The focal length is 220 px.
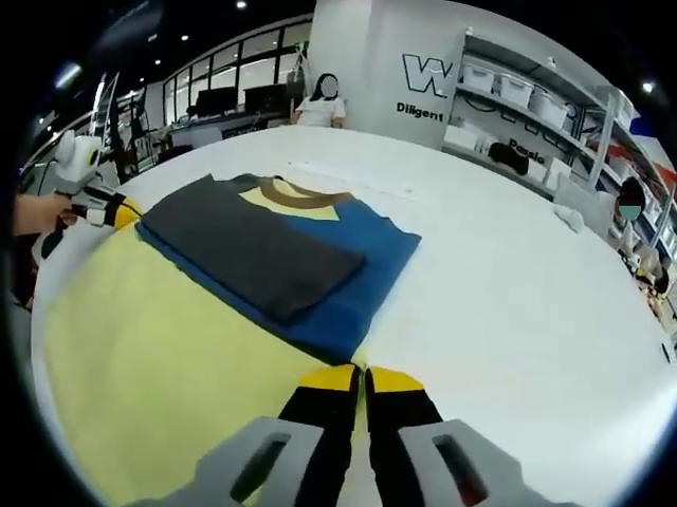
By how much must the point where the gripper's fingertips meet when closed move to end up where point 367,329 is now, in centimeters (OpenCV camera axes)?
(-0.1, -1.7, 0.6)

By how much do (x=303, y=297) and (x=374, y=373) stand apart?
72 millimetres

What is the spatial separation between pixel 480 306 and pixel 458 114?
2.34 meters

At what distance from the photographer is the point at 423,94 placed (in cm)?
174.6

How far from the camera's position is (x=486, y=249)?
0.766 feet

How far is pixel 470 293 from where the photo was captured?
175mm

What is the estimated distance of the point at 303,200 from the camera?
0.826ft

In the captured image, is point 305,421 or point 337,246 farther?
point 337,246

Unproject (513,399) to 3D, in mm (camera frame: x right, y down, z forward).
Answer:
(110, 91, 101)

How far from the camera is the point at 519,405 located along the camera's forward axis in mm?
97

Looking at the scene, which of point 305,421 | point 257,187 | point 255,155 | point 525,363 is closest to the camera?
point 305,421

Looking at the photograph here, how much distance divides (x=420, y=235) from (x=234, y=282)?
189mm

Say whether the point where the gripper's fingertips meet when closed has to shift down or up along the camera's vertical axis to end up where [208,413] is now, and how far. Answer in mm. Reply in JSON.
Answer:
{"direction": "down", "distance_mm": 24}

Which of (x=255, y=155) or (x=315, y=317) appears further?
(x=255, y=155)

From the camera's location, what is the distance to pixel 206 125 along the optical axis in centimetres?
146.6

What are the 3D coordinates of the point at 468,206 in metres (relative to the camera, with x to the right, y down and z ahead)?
(0.196, -0.100, 0.330)

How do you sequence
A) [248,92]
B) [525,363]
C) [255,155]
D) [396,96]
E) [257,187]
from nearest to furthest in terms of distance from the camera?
[525,363]
[257,187]
[255,155]
[396,96]
[248,92]

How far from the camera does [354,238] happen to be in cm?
20.5

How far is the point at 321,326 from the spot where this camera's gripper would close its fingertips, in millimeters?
35

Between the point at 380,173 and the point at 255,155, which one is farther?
the point at 255,155

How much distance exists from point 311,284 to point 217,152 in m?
0.57

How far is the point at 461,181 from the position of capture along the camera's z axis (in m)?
0.45

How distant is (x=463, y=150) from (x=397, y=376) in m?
1.91

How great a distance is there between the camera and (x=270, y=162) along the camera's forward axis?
1.287 feet

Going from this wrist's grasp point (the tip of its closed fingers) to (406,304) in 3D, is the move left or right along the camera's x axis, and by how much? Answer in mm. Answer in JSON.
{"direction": "right", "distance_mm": 30}

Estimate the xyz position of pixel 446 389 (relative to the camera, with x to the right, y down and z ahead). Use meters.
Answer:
(0.058, 0.074, 0.111)

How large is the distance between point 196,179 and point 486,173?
81.4cm
